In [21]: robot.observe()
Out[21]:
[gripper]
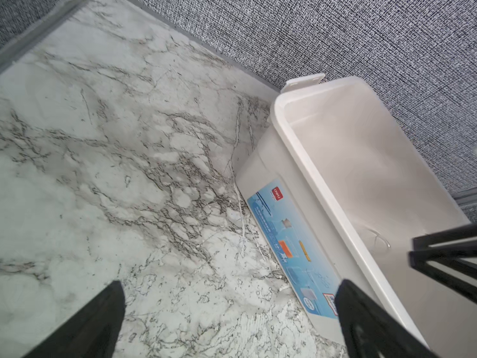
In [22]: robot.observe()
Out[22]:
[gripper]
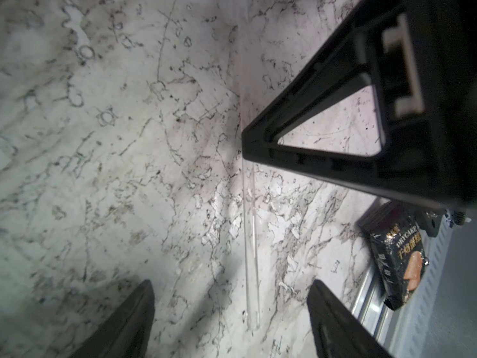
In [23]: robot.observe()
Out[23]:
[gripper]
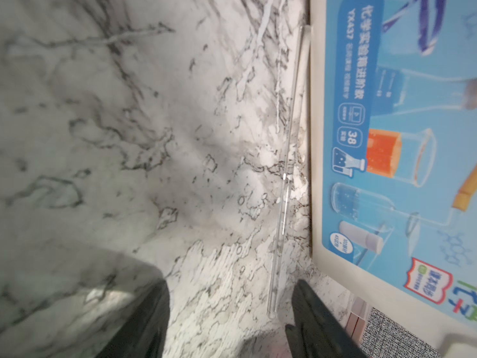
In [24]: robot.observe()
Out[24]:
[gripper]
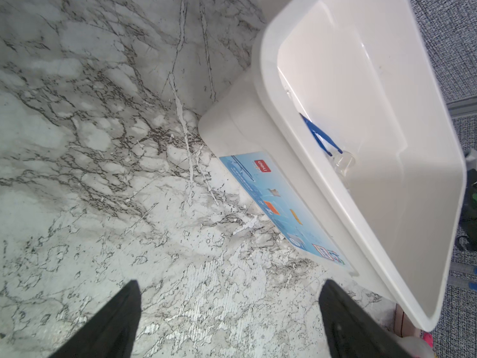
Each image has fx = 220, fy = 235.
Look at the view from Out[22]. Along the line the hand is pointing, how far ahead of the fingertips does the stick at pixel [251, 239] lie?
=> 4 centimeters.
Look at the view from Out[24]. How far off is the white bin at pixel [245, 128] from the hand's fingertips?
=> 12 centimeters.
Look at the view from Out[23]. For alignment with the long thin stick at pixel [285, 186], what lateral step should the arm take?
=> Right: 4 centimeters.
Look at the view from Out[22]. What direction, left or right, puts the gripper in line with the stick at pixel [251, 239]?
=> Right.
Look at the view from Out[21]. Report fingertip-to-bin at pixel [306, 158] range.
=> 16 centimeters.
